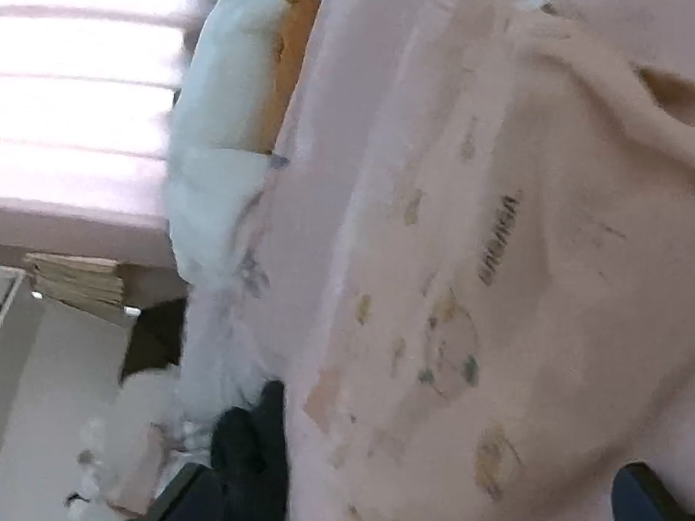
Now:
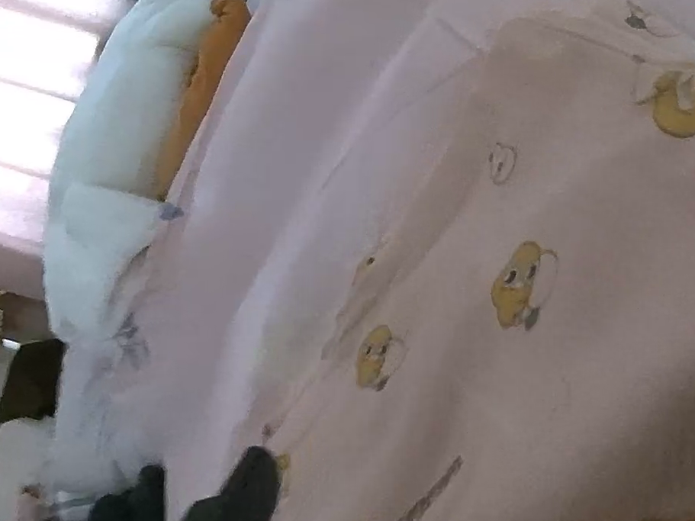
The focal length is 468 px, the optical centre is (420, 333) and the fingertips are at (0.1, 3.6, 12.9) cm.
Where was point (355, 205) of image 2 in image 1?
[402, 125]
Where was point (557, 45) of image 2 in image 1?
[481, 8]
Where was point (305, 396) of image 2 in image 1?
[379, 251]
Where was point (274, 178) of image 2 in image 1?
[355, 122]
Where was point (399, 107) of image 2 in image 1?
[420, 58]
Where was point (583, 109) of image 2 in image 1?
[495, 43]
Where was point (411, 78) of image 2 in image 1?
[423, 41]
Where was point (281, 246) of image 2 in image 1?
[365, 169]
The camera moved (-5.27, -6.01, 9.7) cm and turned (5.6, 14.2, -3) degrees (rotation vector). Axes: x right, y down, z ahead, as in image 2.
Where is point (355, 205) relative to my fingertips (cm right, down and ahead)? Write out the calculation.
Same point in image 1: (402, 125)
Lens distortion: large, but it has little effect on this depth
Without the rotation = (402, 125) rotated by (-5.6, -14.2, 3) degrees = (295, 167)
Disparity in x = 295 - 355 = -60 px
Pixels from centre = 295 - 420 = -125 px
Depth = (focal length * move right - pixels from centre * move ahead) / disparity = (468 * (-5.27) - (-125) * 9.7) / (-60) = (-2466.36 - (-1212.5)) / (-60) = -1253.86 / (-60) = 20.9 cm
Right of the camera ≈ -3.0 cm
Down from the camera ≈ -5.9 cm
From the fingertips = (right, down, depth) - fingertips = (-3.0, -5.9, 20.9) - (0.1, 3.6, 12.9) = (-3.1, -9.5, 8.0) cm
Between the fingers? no
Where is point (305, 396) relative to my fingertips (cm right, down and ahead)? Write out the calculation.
Same point in image 1: (379, 251)
Lens distortion: small
Without the rotation = (379, 251) rotated by (-5.6, -14.2, 3) degrees = (262, 289)
Disparity in y = 289 - 396 = -107 px
Pixels from centre = 289 - 333 = -44 px
Depth = (focal length * move down - pixels from centre * move ahead) / disparity = (468 * (-6.01) - (-44) * 9.7) / (-107) = (-2812.68 - (-426.8)) / (-107) = -2385.88 / (-107) = 22.3 cm
Right of the camera ≈ -5.6 cm
Down from the camera ≈ 3.1 cm
From the fingertips = (right, down, depth) - fingertips = (-5.6, 3.1, 22.3) - (0.1, 3.6, 12.9) = (-5.7, -0.5, 9.4) cm
Between the fingers? no
